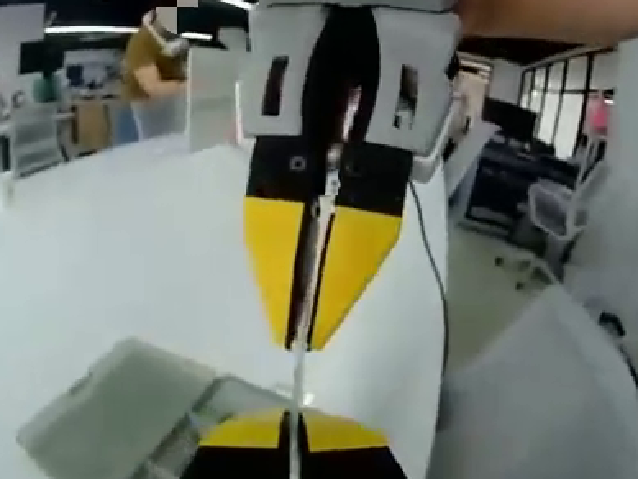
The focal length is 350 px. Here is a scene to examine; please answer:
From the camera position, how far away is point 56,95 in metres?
2.744

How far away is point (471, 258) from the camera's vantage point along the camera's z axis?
7.542 feet

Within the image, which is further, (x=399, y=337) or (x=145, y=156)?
(x=145, y=156)

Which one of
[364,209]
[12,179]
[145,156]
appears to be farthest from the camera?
[145,156]

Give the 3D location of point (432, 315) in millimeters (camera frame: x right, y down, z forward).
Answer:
(161, 105, 466)

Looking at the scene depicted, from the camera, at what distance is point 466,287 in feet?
6.342

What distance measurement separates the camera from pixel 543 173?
2.358 metres

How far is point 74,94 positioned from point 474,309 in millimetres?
4801

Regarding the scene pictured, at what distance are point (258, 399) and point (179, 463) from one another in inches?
3.39

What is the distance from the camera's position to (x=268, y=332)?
1.279ft

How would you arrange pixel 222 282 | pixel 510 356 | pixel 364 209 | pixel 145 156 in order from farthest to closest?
1. pixel 145 156
2. pixel 222 282
3. pixel 510 356
4. pixel 364 209

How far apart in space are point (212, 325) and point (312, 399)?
0.490 feet

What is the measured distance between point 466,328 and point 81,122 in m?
4.127

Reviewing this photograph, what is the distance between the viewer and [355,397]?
12.67 inches

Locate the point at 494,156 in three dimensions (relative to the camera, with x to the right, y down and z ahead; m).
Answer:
(1.409, -0.673, 2.483)

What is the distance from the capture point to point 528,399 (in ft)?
0.804

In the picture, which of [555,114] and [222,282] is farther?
[555,114]

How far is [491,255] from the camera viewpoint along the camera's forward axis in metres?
2.418

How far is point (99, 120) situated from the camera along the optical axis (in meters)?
3.204

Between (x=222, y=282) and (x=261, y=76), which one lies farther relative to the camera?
(x=222, y=282)

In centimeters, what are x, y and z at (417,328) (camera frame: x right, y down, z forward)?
(13.1, 11.5, 43.5)

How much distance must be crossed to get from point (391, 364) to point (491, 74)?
244.77 inches

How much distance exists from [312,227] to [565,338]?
26.2 centimetres
